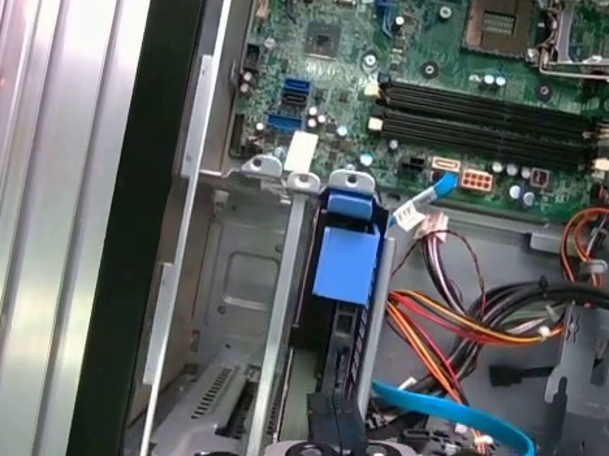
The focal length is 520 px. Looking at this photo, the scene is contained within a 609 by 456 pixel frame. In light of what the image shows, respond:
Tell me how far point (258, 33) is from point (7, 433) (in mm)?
326

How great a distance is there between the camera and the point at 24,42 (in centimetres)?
35.7

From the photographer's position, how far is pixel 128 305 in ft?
0.586

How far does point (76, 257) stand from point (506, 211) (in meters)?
0.293

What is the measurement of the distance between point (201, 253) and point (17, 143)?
0.519ft

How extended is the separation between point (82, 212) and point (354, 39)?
21.9 cm

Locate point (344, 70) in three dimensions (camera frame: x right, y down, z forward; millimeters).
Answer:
(26, -102, 331)

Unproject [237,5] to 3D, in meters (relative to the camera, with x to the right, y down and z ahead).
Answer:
(-0.039, -0.131, 0.299)

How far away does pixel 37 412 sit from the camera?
35.9cm

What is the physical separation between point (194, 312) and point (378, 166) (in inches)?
6.13

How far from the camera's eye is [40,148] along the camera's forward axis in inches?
14.07

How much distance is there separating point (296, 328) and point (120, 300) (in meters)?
0.065

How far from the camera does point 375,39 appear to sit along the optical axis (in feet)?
1.086

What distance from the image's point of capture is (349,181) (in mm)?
192

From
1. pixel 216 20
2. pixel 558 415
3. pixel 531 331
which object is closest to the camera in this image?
pixel 216 20

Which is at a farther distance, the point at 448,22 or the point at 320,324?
the point at 448,22

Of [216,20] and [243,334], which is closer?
[216,20]

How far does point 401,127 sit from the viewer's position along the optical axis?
32.5 centimetres

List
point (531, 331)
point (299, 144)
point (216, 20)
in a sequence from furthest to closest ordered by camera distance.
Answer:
point (531, 331) → point (299, 144) → point (216, 20)

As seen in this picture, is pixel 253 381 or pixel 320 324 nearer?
pixel 320 324

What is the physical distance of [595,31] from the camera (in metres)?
0.326

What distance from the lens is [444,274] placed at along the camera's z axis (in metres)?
0.311

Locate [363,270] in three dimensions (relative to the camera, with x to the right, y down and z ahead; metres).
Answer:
(0.022, 0.016, 0.193)
